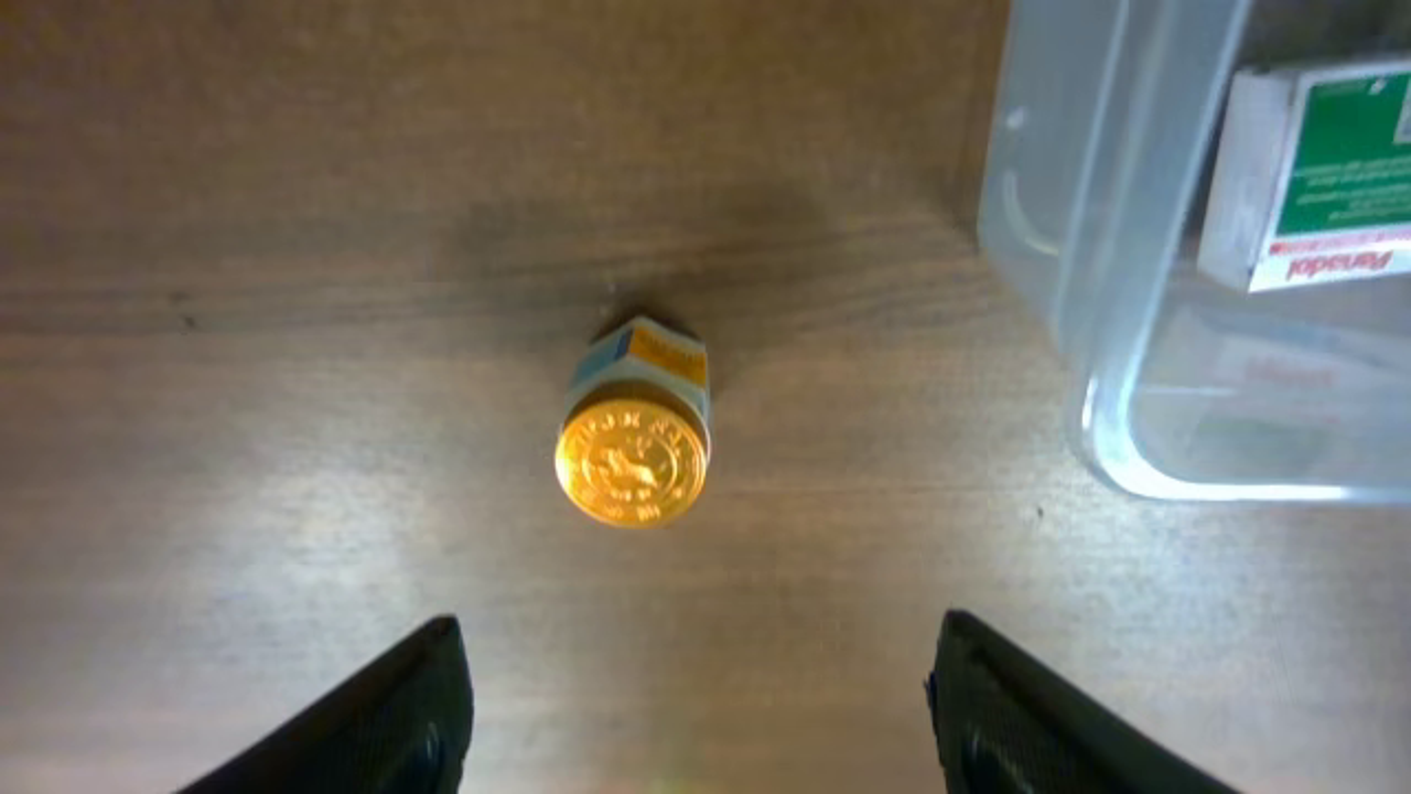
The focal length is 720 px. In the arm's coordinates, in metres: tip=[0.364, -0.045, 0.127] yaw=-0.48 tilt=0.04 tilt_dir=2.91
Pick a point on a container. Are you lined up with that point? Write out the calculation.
Container: at (1242, 389)
Spot straight below the gripper: (726, 302)
Offset right in the picture ≈ 0.167 m
Offset up in the picture ≈ -0.025 m
Picture right, in the arm's axes = (cos(yaw), sin(yaw)) = (cos(-0.48), sin(-0.48)) = (0.887, -0.462)
Picture up, in the arm's axes = (-sin(yaw), cos(yaw)) = (0.462, 0.887)
Move = offset right × picture right + offset up × picture up = 0.167 × (0.887, -0.462) + (-0.025) × (0.462, 0.887) = (0.137, -0.099) m
New position = tip + move = (0.364, -0.045) + (0.137, -0.099) = (0.501, -0.144) m
Distance to move = √(0.137² + (-0.099)²) = 0.169 m
Lined up (within 0.02 m)? 0.169 ≥ 0.02, so no
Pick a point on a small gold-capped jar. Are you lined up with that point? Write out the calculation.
Small gold-capped jar: at (633, 437)
Spot straight below the gripper: (726, 302)
Offset right in the picture ≈ -0.021 m
Offset up in the picture ≈ -0.018 m
Picture right, in the arm's axes = (cos(yaw), sin(yaw)) = (cos(-0.48), sin(-0.48)) = (0.887, -0.462)
Picture up, in the arm's axes = (-sin(yaw), cos(yaw)) = (0.462, 0.887)
Move = offset right × picture right + offset up × picture up = -0.021 × (0.887, -0.462) + (-0.018) × (0.462, 0.887) = (-0.027, -0.006) m
New position = tip + move = (0.364, -0.045) + (-0.027, -0.006) = (0.337, -0.051) m
Distance to move = √((-0.027)² + (-0.006)²) = 0.028 m
Lined up (within 0.02 m)? 0.028 ≥ 0.02, so no
